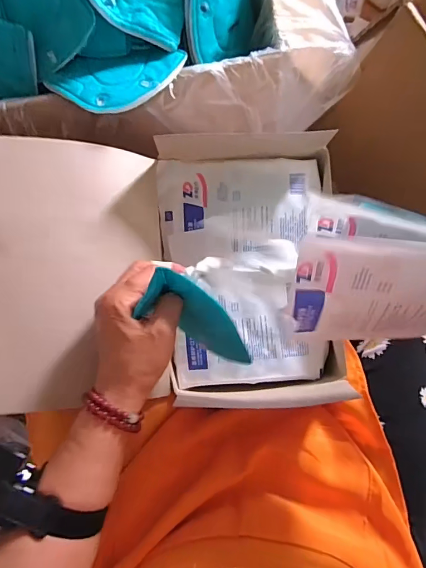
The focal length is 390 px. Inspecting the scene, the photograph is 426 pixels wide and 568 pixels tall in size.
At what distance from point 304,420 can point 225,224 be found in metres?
0.235

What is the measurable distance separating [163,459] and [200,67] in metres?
0.407

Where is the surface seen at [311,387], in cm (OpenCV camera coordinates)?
(10.7, 11.4, 41.8)

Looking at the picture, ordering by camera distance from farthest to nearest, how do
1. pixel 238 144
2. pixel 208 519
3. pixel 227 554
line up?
pixel 238 144 > pixel 208 519 > pixel 227 554

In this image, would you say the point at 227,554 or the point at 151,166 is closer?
the point at 227,554

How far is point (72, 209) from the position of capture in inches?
15.35

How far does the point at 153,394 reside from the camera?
1.330 ft

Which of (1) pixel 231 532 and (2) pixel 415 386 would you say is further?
(2) pixel 415 386

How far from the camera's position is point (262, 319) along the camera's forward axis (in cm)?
45.6

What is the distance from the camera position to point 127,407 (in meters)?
0.313

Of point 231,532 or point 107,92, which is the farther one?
point 107,92

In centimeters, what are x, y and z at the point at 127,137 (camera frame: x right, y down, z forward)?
(-9.9, -16.7, 47.3)

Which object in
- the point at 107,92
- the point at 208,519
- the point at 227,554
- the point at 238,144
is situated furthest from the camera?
the point at 238,144

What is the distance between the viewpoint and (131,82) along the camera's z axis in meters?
0.414

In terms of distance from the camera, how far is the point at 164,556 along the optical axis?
33.2cm

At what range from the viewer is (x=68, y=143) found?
39.4cm

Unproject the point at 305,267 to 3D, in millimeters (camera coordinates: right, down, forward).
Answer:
(63, -11, 270)

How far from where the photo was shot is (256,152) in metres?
0.454

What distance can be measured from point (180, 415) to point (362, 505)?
20.6cm

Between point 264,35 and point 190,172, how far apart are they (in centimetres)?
16.9

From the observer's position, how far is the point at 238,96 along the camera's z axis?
44.5 cm

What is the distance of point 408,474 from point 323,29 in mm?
488

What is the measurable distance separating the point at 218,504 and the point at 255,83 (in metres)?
0.437
